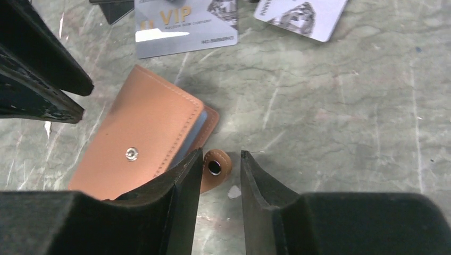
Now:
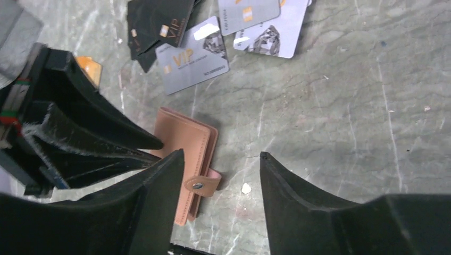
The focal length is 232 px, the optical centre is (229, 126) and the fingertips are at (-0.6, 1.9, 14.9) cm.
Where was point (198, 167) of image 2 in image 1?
[173, 151]
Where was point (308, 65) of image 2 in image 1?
[337, 56]
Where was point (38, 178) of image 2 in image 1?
out of view
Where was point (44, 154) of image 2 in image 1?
out of view
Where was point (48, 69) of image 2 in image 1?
out of view
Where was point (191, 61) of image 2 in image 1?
[186, 23]
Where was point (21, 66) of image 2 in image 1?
out of view
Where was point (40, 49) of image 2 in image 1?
out of view
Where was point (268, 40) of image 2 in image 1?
[300, 17]
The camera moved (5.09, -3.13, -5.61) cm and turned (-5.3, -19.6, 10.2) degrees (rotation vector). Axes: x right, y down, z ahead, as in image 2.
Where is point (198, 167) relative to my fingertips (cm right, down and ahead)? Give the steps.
Same point in image 1: (173, 151)
Lens distortion: small
Corrected for the turn = (173, 151) rotated by (5.3, 19.6, -10.2) degrees = (257, 131)
Parallax in x = 257 - 198 = 59 px
Pixels from centre = 257 - 229 = 28 px
Depth = (focal length * move right - pixels from centre * move ahead) / parallax = (232 * 5.09 - 28 * (-5.61)) / 59 = (1180.88 - (-157.08)) / 59 = 1337.96 / 59 = 22.7 cm
Right of the camera = (x - centre x) * depth / focal length = (198 - 229) * 22.7 / 232 = -3.0 cm
Down from the camera = (y - centre y) * depth / focal length = (167 - 126) * 22.7 / 232 = 4.0 cm
From the fingertips = (right, down, depth) - fingertips = (-3.0, 4.0, 22.7) - (-0.6, 1.9, 14.9) = (-2.4, 2.1, 7.8) cm
Would the fingertips close on that exact spot? no
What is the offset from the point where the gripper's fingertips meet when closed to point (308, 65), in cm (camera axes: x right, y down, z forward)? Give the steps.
Same point in image 1: (337, 56)
Lens distortion: small
Corrected for the turn = (337, 56) rotated by (5.3, 19.6, -10.2) degrees = (442, -23)
Parallax in x = 442 - 308 = 134 px
Pixels from centre = 442 - 229 = 213 px
Depth = (focal length * move right - pixels from centre * move ahead) / parallax = (232 * 5.09 - 213 * (-5.61)) / 134 = (1180.88 - (-1194.93)) / 134 = 2375.81 / 134 = 17.7 cm
Right of the camera = (x - centre x) * depth / focal length = (308 - 229) * 17.7 / 232 = 6.0 cm
Down from the camera = (y - centre y) * depth / focal length = (65 - 126) * 17.7 / 232 = -4.7 cm
From the fingertips = (right, down, depth) - fingertips = (6.0, -4.7, 17.7) - (-0.6, 1.9, 14.9) = (6.6, -6.6, 2.8) cm
Would the fingertips close on that exact spot? no
